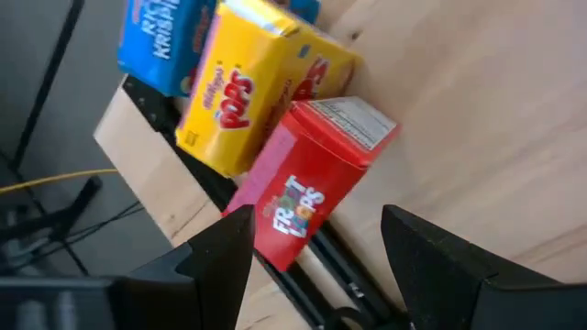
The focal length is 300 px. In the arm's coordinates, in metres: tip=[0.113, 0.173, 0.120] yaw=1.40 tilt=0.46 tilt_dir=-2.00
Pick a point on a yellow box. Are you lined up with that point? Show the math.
Yellow box: pixel (240, 92)
Spot straight below the gripper: (336, 206)
Gap right in the image ≈ -0.040 m
Gap up in the image ≈ 0.046 m
Image right, in the arm's axes = (cos(yaw), sin(yaw)) = (cos(1.40), sin(1.40)) = (0.170, 0.985)
Image up, in the arm's axes = (-sin(yaw), cos(yaw)) = (-0.985, 0.170)
Move = gap right × image right + gap up × image up = -0.040 × (0.170, 0.985) + 0.046 × (-0.985, 0.170) = (-0.052, -0.032) m
Target = tip + move = (0.113, 0.173) + (-0.052, -0.032) = (0.061, 0.141) m
Length of the move = √((-0.052)² + (-0.032)²) = 0.061 m
Lined up (within 0.02 m)? 0.061 ≥ 0.02, so no
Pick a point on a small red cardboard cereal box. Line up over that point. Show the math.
Small red cardboard cereal box: pixel (306, 188)
Spot straight below the gripper: (336, 206)
Gap right in the image ≈ -0.012 m
Gap up in the image ≈ 0.007 m
Image right, in the arm's axes = (cos(yaw), sin(yaw)) = (cos(1.40), sin(1.40)) = (0.170, 0.985)
Image up, in the arm's axes = (-sin(yaw), cos(yaw)) = (-0.985, 0.170)
Move = gap right × image right + gap up × image up = -0.012 × (0.170, 0.985) + 0.007 × (-0.985, 0.170) = (-0.009, -0.011) m
Target = tip + move = (0.113, 0.173) + (-0.009, -0.011) = (0.104, 0.162) m
Length of the move = √((-0.009)² + (-0.011)²) = 0.014 m
Lined up already (within 0.02 m)? 0.014 < 0.02, so yes
